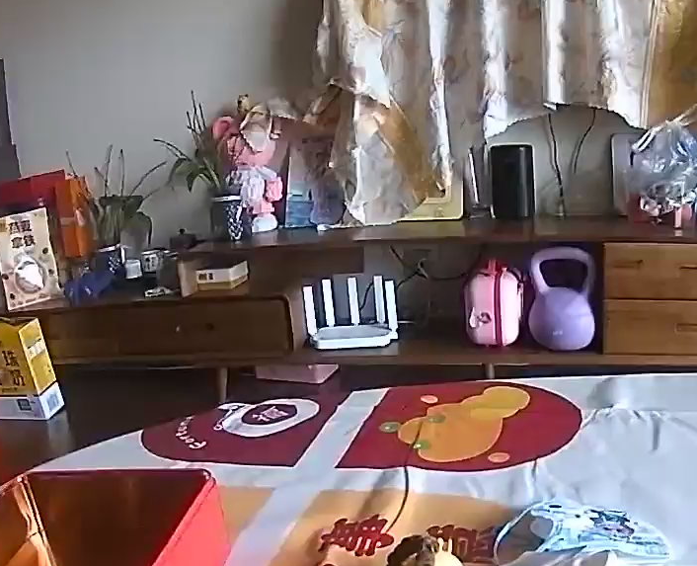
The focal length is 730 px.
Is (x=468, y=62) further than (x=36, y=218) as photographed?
No

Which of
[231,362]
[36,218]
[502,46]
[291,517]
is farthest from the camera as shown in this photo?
[36,218]

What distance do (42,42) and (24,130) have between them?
0.333 meters

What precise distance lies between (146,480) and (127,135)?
2083mm

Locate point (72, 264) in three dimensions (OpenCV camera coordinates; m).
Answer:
(-0.963, -0.095, 2.461)

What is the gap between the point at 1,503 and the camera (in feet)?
1.683

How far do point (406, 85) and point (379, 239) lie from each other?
45.1 cm

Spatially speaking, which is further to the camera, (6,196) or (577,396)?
(6,196)

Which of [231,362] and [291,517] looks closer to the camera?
[291,517]

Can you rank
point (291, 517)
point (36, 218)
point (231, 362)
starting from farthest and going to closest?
point (36, 218), point (231, 362), point (291, 517)

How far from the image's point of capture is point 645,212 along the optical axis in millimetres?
1814

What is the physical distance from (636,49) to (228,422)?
1597mm

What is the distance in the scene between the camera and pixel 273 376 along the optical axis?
227.0cm

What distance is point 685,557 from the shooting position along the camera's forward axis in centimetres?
43.4

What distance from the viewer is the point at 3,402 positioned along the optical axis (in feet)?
7.350

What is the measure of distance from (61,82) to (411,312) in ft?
4.892

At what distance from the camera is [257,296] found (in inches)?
80.59

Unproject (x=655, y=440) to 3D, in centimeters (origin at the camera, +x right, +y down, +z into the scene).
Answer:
(27.7, 13.6, 61.4)

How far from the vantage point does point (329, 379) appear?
2244mm

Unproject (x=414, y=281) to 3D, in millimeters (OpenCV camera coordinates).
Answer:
(196, -7, 2224)

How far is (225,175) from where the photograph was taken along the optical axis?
2253 mm

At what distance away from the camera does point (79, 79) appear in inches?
95.28

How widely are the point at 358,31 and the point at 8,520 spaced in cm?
172.7
